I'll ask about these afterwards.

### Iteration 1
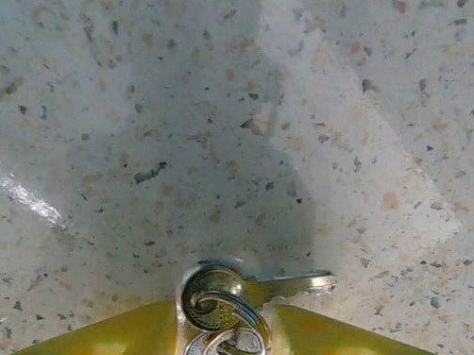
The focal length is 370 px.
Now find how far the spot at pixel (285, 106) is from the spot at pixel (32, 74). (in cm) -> The distance of the spot at pixel (32, 74) from the spot at pixel (285, 106) is about 5.2 cm.
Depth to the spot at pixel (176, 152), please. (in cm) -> The spot at pixel (176, 152) sits 8.0 cm from the camera.
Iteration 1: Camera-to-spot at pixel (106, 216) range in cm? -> The spot at pixel (106, 216) lies at roughly 8.3 cm from the camera.
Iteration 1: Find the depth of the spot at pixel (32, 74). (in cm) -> In camera coordinates, the spot at pixel (32, 74) has a depth of 7.1 cm.

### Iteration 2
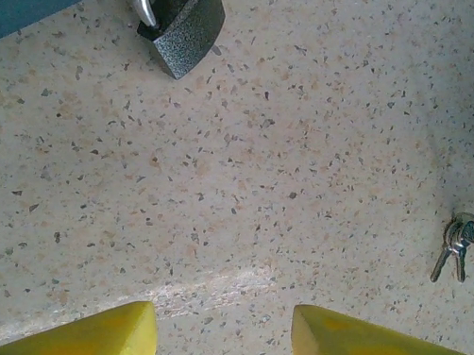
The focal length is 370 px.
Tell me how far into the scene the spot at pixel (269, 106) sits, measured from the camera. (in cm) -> In this image, the depth of the spot at pixel (269, 106) is roughly 16.5 cm.

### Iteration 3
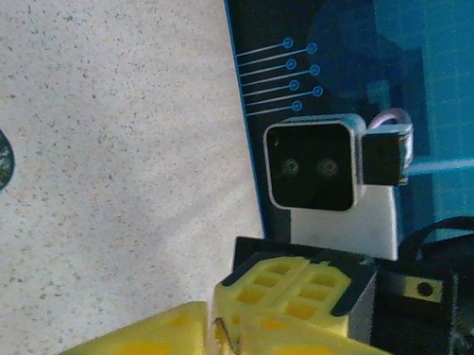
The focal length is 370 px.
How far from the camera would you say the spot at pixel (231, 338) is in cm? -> The image puts the spot at pixel (231, 338) at a depth of 10.9 cm.
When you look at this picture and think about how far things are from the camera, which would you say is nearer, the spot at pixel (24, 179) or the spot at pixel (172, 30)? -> Of the spot at pixel (24, 179) and the spot at pixel (172, 30), the lower depth value goes to the spot at pixel (24, 179).
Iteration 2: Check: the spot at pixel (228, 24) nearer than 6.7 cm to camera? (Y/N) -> N
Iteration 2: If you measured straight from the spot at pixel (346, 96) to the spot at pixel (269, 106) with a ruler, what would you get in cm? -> distance from the spot at pixel (346, 96) to the spot at pixel (269, 106) is roughly 4.2 cm
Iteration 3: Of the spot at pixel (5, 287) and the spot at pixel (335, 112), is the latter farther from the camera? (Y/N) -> Y
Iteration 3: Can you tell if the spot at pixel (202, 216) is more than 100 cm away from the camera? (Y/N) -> N
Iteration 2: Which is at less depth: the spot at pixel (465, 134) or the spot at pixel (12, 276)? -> Looking at the spot at pixel (465, 134) and the spot at pixel (12, 276), what sits nearer the lens is the spot at pixel (12, 276).
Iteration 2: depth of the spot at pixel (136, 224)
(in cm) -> The image puts the spot at pixel (136, 224) at a depth of 14.8 cm.
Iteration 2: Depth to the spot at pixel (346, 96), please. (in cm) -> Looking through the camera, the spot at pixel (346, 96) is about 18.1 cm away.
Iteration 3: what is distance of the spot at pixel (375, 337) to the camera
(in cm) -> Along the camera's viewing axis, the spot at pixel (375, 337) is 16.0 cm out.
